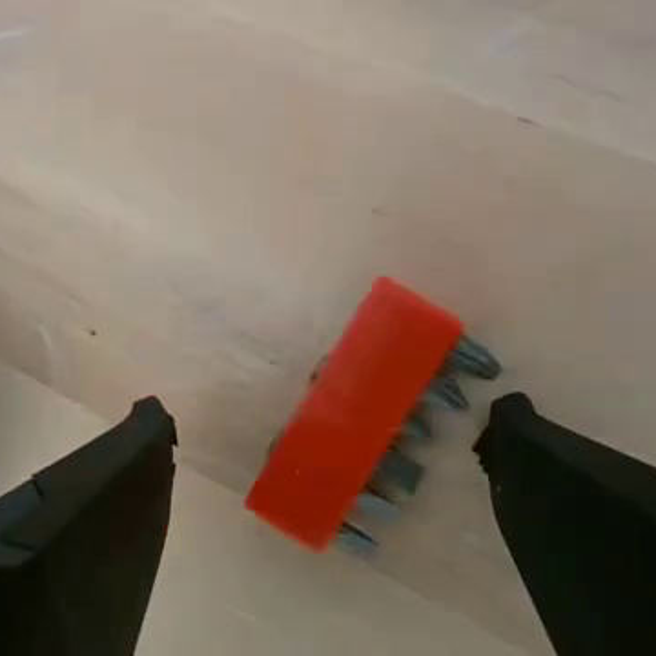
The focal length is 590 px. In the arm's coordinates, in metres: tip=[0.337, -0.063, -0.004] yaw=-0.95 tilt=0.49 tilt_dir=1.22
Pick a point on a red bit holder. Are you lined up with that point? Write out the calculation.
Red bit holder: pixel (361, 434)
Going straight down, the gripper lands at: (337, 430)
Gap right in the image ≈ 0.006 m
Gap up in the image ≈ 0.000 m
Image right, in the arm's axes = (cos(yaw), sin(yaw)) = (cos(-0.95), sin(-0.95)) = (0.582, -0.813)
Image up, in the arm's axes = (-sin(yaw), cos(yaw)) = (0.813, 0.582)
Move = gap right × image right + gap up × image up = 0.006 × (0.582, -0.813) + 0.000 × (0.813, 0.582) = (0.003, -0.005) m
Target = tip + move = (0.337, -0.063) + (0.003, -0.005) = (0.340, -0.068) m
Length of the move = √(0.003² + (-0.005)²) = 0.006 m
Lined up (within 0.02 m)? 0.006 < 0.02, so yes
